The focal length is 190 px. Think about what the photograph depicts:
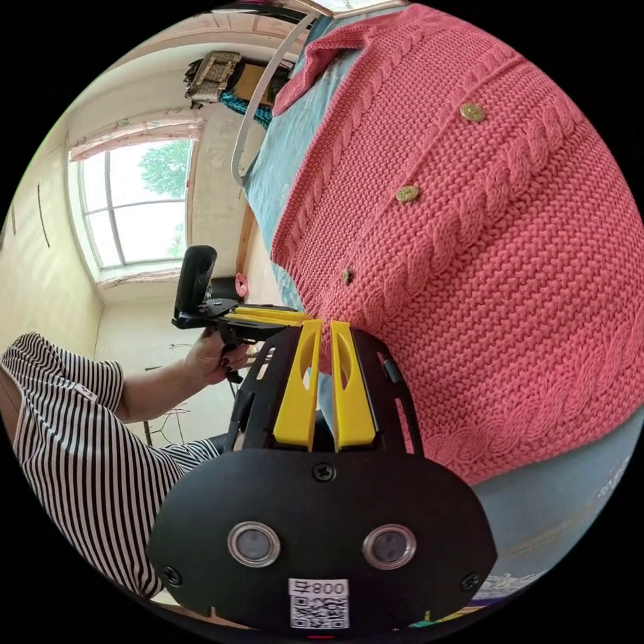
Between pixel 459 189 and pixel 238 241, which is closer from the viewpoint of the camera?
pixel 459 189

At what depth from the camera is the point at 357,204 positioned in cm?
14.7

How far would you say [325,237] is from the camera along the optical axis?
0.620 feet

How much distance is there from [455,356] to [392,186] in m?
0.128

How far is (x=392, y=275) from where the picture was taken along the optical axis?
4.40 inches

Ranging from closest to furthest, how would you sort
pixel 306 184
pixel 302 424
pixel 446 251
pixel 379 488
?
pixel 379 488 < pixel 302 424 < pixel 446 251 < pixel 306 184

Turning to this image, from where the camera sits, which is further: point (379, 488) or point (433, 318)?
point (433, 318)

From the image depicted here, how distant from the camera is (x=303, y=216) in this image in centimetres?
20.7

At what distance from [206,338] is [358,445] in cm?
22.7

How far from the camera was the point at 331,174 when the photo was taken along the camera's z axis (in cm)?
16.2

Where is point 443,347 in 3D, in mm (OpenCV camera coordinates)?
(75, 13, 105)

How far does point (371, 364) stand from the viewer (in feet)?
0.285

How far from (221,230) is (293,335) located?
10.588ft

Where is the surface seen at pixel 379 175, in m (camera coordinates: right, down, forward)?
(0.045, -0.125, 0.122)

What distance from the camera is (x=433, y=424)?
11.3 cm

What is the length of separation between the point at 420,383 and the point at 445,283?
0.070 m

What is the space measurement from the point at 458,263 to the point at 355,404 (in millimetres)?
95

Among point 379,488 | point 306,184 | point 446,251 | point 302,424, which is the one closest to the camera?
point 379,488

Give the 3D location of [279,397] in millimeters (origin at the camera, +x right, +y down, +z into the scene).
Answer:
(-18, 28, 71)

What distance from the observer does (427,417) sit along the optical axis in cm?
11.7

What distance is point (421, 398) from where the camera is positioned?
0.395 ft

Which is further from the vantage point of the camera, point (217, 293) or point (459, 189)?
point (217, 293)

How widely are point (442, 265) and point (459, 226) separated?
26 millimetres
